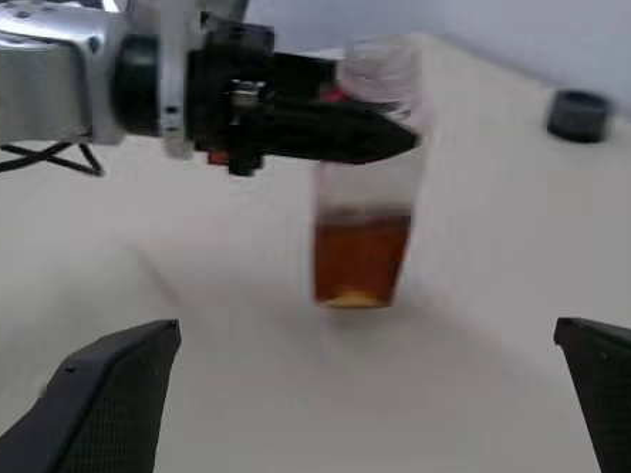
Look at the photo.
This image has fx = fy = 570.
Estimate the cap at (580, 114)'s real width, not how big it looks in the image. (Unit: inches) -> Around 2.4in
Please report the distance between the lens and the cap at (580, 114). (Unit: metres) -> Around 0.606m
